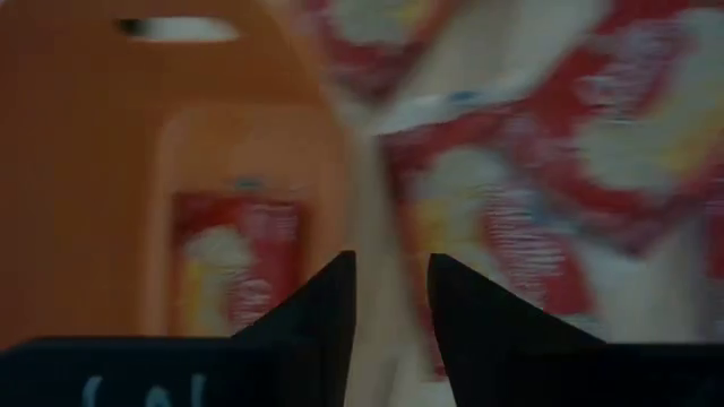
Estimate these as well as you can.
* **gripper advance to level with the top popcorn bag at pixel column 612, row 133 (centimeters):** 12.3
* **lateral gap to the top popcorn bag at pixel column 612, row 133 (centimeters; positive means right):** 13.8
